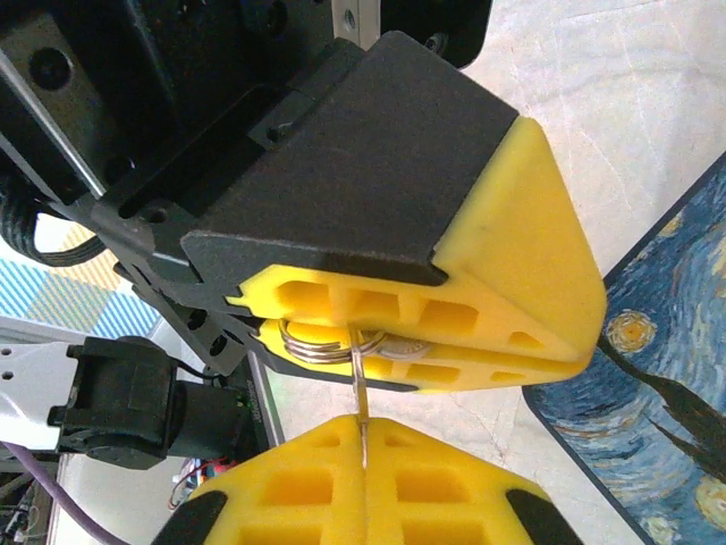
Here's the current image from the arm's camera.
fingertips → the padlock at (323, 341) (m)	0.026
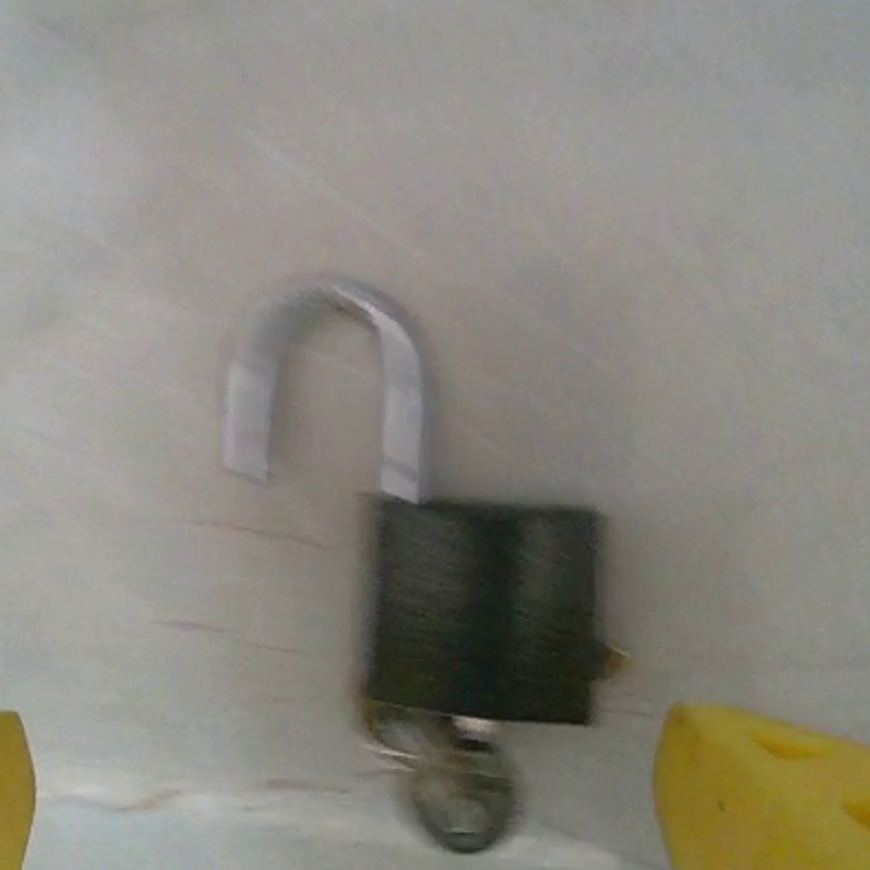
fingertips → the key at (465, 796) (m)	0.042
